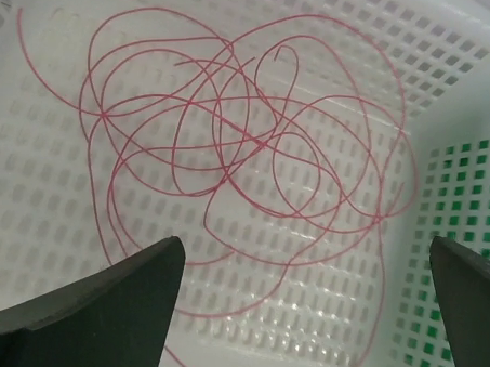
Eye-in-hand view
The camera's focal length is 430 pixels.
Would the white basket near (484, 86) be to the right of the fingers in this picture?
1: No
2: Yes
2
With a forward move of 11 cm, do the fingertips end up short of where they'd be level with the white basket near (484, 86)?
1: No
2: Yes
2
